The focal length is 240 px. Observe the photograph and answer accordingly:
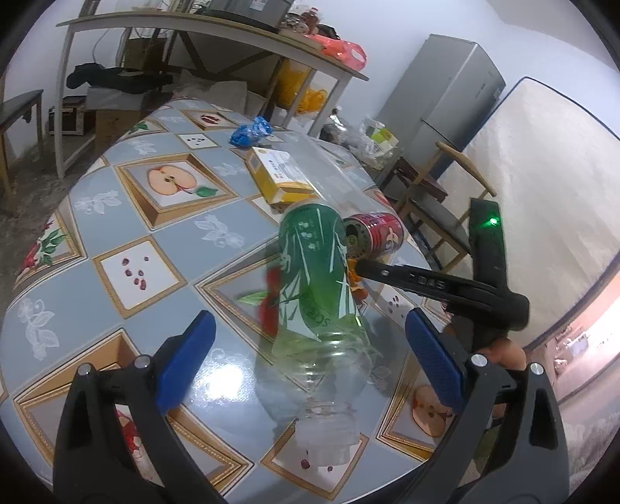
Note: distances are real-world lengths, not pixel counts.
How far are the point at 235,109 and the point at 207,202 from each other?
1.108 m

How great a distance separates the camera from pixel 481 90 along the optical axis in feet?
4.035

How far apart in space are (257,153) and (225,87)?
996 mm

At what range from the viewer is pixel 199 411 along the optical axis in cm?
11.7

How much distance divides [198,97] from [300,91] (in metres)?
0.535

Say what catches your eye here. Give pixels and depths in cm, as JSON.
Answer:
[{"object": "green bottle", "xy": [318, 279], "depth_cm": 17.1}]

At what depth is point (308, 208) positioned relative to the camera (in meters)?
0.228

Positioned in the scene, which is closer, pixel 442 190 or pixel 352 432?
pixel 352 432

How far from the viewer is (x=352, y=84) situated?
173.5 centimetres

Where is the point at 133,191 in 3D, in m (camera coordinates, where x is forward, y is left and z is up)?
(0.211, 0.204, 0.063)

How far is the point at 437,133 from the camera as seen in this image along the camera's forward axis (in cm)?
153.8

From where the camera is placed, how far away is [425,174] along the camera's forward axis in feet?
3.761

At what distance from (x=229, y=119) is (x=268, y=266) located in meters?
0.456

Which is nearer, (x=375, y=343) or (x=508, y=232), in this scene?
(x=375, y=343)

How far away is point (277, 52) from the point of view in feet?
1.784

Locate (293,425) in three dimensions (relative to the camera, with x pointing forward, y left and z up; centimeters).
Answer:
(14.0, 1.3, -13.2)

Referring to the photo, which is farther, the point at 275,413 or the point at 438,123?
the point at 438,123

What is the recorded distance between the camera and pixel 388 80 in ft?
5.644
